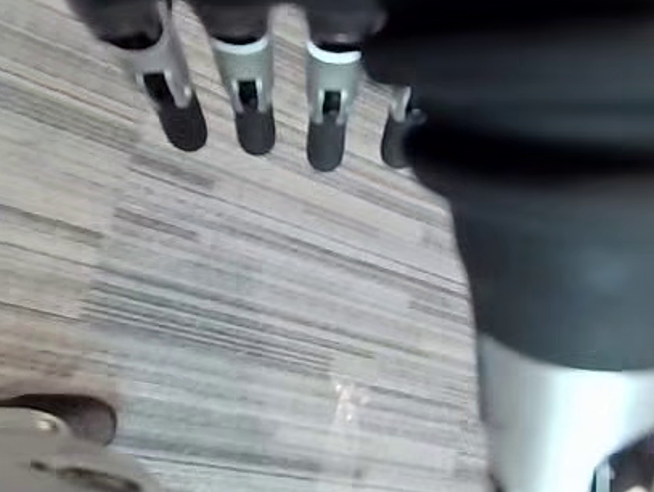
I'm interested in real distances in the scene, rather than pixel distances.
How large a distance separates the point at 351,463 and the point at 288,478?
3.33 inches

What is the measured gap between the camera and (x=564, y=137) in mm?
76

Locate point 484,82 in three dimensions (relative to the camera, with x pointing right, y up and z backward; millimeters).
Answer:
(24, 25, -75)

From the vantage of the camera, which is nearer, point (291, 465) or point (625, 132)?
point (625, 132)

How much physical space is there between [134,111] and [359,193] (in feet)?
0.949

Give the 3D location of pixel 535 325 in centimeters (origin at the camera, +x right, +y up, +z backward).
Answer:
(4.2, -1.6, -9.7)

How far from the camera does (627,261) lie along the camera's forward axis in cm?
8.2

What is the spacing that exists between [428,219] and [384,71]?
62.1cm

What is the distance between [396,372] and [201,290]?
0.281 meters

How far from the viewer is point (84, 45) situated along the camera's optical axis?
21.07 inches

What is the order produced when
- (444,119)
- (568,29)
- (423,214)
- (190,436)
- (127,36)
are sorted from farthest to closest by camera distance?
1. (423,214)
2. (190,436)
3. (127,36)
4. (444,119)
5. (568,29)

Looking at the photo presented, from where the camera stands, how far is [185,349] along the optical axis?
546mm

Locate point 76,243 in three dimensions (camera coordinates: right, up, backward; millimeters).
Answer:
(-266, 2, -513)

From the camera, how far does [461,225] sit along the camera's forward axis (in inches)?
3.79

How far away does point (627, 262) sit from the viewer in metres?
0.083

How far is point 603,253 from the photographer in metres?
0.082

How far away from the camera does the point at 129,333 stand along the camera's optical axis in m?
0.525

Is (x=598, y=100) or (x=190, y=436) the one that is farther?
(x=190, y=436)

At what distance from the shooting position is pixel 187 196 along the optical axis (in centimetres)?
56.2

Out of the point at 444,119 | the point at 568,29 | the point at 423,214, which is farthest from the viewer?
the point at 423,214

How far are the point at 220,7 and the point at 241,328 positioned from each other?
0.512 metres

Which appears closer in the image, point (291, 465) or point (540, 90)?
point (540, 90)

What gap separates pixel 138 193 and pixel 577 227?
0.528 meters
